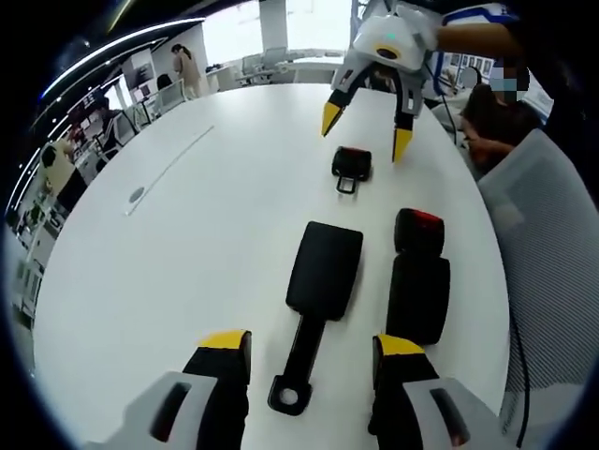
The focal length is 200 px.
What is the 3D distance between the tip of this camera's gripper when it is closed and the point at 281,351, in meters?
0.048

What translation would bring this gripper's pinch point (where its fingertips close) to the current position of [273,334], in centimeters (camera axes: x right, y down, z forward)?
(-3.2, 1.9, 3.5)

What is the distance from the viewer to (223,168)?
0.907 feet

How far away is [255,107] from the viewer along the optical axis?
1.435ft

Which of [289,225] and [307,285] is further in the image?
[289,225]

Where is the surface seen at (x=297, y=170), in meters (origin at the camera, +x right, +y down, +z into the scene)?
(-0.016, -0.096, 0.262)

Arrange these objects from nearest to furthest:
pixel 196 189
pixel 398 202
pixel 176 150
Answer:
1. pixel 398 202
2. pixel 196 189
3. pixel 176 150

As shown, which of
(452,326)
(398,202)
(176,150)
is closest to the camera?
(452,326)

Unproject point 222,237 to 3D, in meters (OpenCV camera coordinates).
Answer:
(-0.095, -0.003, 0.204)

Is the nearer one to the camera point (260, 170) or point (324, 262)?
point (324, 262)

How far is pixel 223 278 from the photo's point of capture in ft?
0.584

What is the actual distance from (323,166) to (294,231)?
0.381 ft

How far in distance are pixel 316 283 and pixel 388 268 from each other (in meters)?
0.079

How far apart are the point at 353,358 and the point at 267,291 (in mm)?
95

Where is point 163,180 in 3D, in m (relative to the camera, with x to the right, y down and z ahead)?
(-0.264, -0.108, 0.279)

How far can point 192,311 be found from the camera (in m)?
0.159

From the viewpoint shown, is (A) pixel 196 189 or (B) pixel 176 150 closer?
(A) pixel 196 189

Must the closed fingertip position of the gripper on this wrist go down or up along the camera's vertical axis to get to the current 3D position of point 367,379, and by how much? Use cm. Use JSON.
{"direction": "down", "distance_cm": 5.3}

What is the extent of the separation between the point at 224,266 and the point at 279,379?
118 millimetres

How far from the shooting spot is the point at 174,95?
4.343 ft

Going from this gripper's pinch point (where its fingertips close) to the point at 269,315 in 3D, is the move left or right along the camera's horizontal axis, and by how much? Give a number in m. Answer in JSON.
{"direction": "left", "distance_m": 0.037}

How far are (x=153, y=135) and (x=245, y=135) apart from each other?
0.448 meters

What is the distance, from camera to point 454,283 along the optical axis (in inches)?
6.47

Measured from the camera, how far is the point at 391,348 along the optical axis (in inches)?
3.24

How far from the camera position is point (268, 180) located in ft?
0.826

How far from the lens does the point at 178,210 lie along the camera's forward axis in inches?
9.15

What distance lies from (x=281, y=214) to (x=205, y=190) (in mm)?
127
